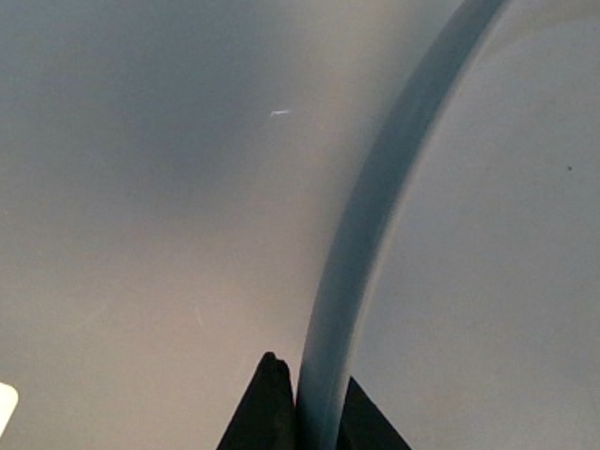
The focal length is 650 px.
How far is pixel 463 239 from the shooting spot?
12.9 centimetres

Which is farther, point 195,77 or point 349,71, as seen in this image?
point 349,71

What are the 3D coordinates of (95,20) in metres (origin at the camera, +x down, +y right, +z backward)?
(-0.103, -0.103, -0.323)

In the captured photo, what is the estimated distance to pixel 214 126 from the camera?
0.364 meters

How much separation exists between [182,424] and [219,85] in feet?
0.622

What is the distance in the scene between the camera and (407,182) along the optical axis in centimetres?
8.3

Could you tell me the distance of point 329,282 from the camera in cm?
8.7

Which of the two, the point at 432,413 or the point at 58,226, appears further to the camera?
the point at 58,226

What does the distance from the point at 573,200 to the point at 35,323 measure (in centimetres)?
25.2

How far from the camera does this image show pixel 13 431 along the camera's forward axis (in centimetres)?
30.1

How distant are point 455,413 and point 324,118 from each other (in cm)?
29.3

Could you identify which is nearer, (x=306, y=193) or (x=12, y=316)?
(x=12, y=316)

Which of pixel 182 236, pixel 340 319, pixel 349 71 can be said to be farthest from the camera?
pixel 349 71

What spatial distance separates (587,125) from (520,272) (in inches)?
1.37

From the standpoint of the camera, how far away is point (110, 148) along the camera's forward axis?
12.94 inches

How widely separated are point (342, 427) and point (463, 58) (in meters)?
0.049

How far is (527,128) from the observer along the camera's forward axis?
0.442 feet

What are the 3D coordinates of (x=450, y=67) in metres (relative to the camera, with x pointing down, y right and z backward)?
(-0.020, 0.019, -0.086)

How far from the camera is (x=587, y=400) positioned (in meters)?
0.168

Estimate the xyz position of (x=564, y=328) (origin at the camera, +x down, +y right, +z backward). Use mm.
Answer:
(24, 61, -155)

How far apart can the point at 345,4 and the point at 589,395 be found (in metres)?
0.313

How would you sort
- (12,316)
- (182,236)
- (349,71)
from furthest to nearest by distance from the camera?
(349,71), (182,236), (12,316)

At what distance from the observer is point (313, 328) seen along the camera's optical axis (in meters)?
0.089
